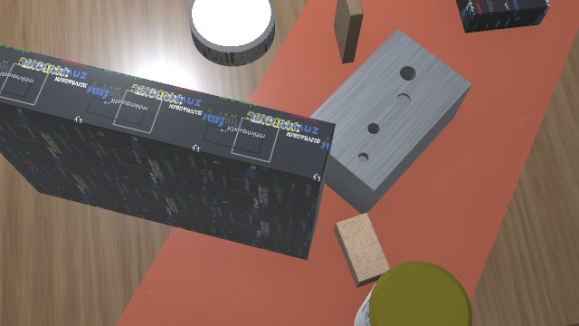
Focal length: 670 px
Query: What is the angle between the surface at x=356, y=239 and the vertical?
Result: about 90°
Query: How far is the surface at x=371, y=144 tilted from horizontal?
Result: about 0°
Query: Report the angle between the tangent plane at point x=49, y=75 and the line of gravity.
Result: about 90°
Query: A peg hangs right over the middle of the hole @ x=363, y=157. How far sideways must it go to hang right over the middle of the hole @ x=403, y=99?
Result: about 6.6 centimeters
